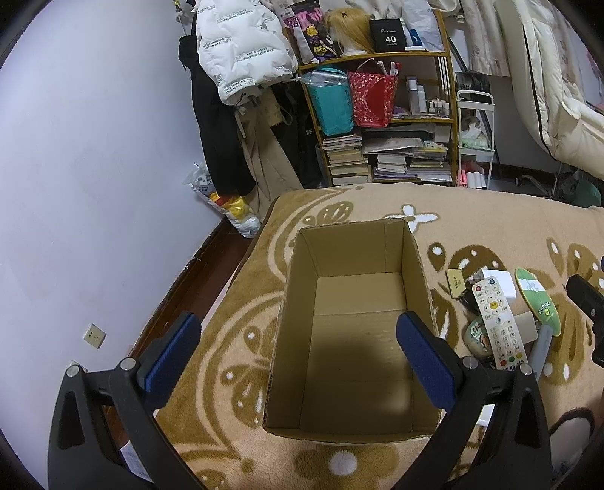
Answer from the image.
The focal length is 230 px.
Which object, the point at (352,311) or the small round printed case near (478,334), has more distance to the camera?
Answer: Between the point at (352,311) and the small round printed case near (478,334), the one lying at greater depth is the point at (352,311).
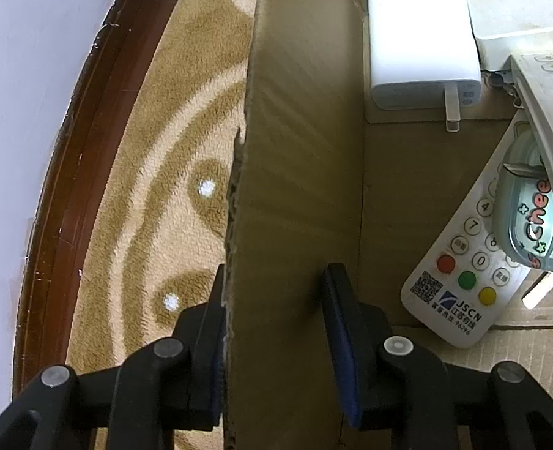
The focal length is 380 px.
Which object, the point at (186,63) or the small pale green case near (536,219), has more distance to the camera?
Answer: Between the point at (186,63) and the small pale green case near (536,219), the one lying at greater depth is the point at (186,63).
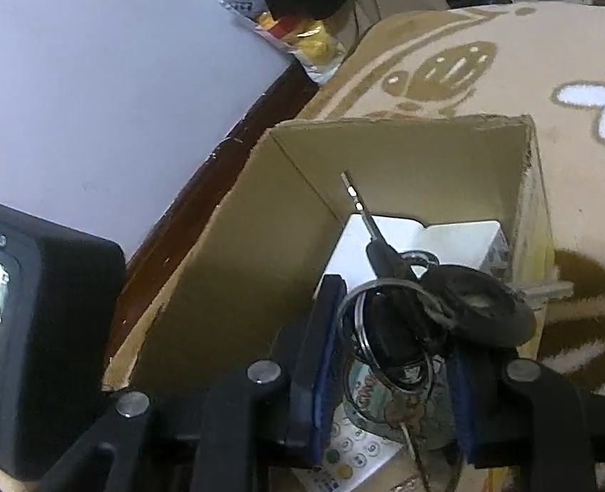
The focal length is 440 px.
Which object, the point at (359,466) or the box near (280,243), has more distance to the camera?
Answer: Between the point at (359,466) and the box near (280,243), the one lying at greater depth is the box near (280,243).
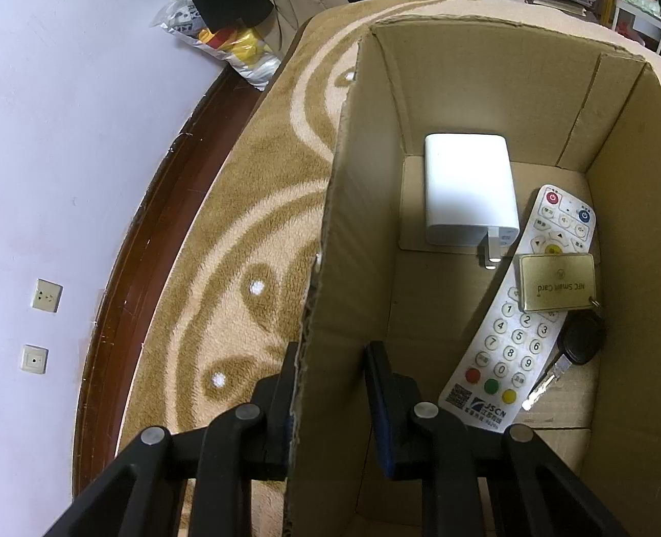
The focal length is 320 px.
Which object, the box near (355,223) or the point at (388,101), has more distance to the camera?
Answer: Between the box near (355,223) and the point at (388,101), the one lying at greater depth is the point at (388,101).
